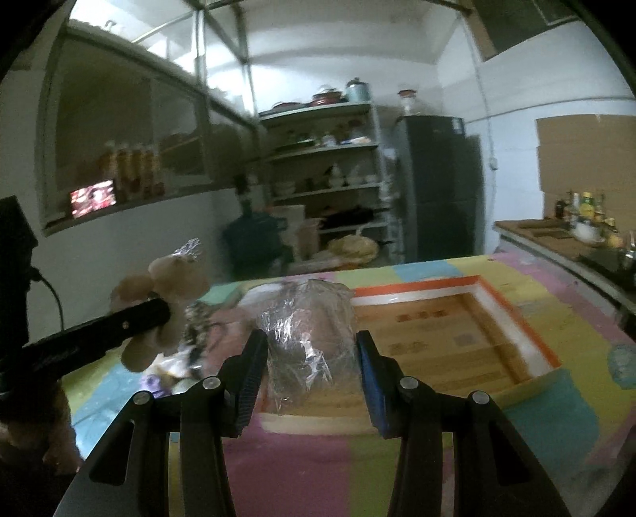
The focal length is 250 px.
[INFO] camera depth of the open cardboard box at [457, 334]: 26.6 centimeters
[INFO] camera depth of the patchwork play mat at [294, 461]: 15.8 centimeters
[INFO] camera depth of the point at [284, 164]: 207.9 centimeters
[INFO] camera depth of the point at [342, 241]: 141.5 centimeters
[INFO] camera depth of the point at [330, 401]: 21.7 centimeters
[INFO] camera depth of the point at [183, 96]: 87.7 centimeters
